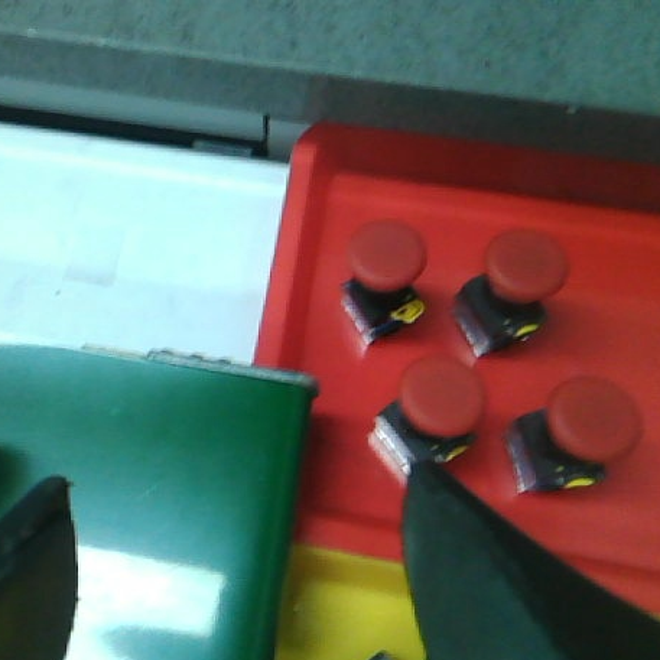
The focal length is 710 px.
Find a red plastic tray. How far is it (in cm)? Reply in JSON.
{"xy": [621, 325], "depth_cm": 39.4}
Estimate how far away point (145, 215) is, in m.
0.446
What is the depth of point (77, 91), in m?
0.448
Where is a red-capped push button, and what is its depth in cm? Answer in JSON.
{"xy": [526, 263], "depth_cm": 33.0}
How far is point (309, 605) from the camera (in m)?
0.345
